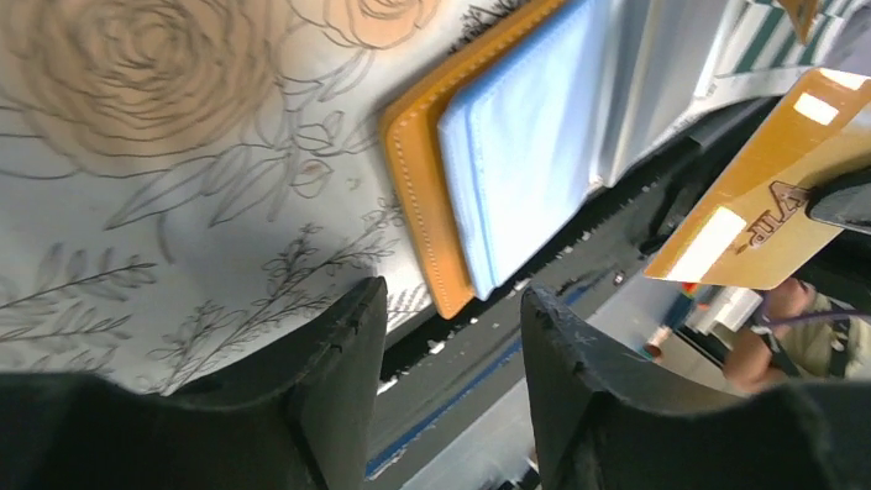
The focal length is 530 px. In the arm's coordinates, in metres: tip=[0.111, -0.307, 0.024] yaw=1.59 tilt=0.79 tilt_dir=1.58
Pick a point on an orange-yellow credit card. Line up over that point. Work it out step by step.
Orange-yellow credit card: at (845, 119)
Going straight down, the gripper lands at: (422, 264)
Error right in the picture ~ 0.089 m
Error up in the picture ~ 0.040 m
Picture right, in the arm's axes = (cos(yaw), sin(yaw)) = (cos(1.59), sin(1.59)) = (-0.019, 1.000)
Picture up, in the arm's axes = (-sin(yaw), cos(yaw)) = (-1.000, -0.019)
Move = error right * picture right + error up * picture up = 0.089 * (-0.019, 1.000) + 0.040 * (-1.000, -0.019) = (-0.042, 0.088) m
Goal = tip + move = (0.111, -0.307) + (-0.042, 0.088) = (0.069, -0.219) m
Distance to move = sqrt((-0.042)**2 + 0.088**2) = 0.098 m
Already lined up (within 0.02 m)? 0.098 >= 0.02, so no
